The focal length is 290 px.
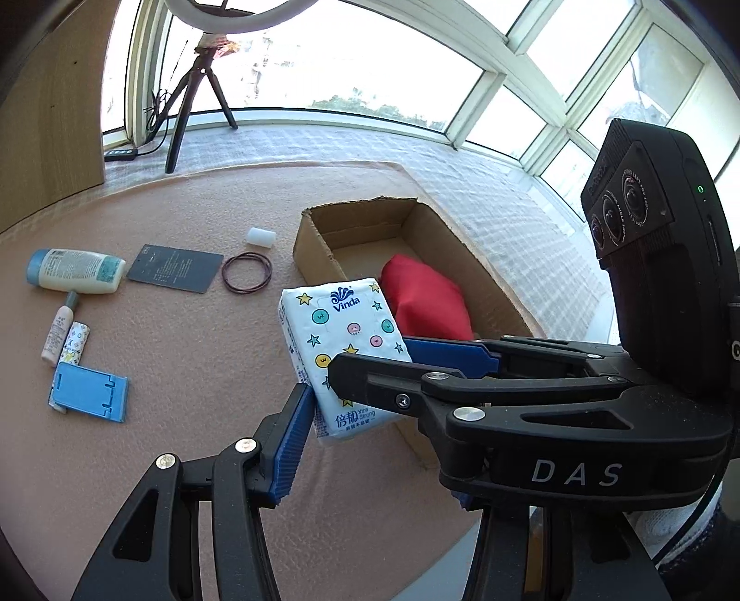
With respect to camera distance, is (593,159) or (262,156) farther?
(593,159)

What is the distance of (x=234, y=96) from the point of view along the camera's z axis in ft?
1.281

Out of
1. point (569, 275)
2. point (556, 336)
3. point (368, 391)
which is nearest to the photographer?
point (368, 391)

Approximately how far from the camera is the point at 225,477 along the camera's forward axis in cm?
6.1

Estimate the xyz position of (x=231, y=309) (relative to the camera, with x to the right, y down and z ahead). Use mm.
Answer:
(-125, -6, 234)

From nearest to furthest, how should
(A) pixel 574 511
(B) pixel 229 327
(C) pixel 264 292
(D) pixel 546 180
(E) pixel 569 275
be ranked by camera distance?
(A) pixel 574 511
(B) pixel 229 327
(C) pixel 264 292
(E) pixel 569 275
(D) pixel 546 180

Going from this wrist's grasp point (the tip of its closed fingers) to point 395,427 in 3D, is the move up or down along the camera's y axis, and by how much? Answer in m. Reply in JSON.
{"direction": "down", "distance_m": 0.062}

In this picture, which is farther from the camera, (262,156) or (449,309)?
(262,156)

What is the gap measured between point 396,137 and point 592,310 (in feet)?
2.291

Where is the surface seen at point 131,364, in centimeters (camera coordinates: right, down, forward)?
(-19.6, 3.9, 16.9)

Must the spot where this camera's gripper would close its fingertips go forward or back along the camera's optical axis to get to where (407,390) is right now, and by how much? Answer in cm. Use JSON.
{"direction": "back", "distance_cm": 4.3}

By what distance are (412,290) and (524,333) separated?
0.471ft

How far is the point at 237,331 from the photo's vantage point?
0.226 m

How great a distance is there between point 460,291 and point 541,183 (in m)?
1.376

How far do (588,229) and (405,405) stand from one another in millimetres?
1595

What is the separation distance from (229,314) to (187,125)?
425mm

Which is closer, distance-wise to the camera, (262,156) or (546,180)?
(262,156)

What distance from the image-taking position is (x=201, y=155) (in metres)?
0.338

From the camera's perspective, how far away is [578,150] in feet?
3.303

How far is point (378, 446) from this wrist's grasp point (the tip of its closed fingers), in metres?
0.114

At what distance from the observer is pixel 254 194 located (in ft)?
1.065

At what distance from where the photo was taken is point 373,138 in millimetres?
590

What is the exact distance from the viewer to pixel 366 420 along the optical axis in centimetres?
11.6

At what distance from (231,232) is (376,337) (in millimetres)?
235

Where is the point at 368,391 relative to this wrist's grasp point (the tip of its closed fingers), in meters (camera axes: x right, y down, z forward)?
(-0.001, -0.008, -0.033)

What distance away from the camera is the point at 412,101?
2.083 ft

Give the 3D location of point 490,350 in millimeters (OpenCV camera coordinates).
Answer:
(61, 17, 135)
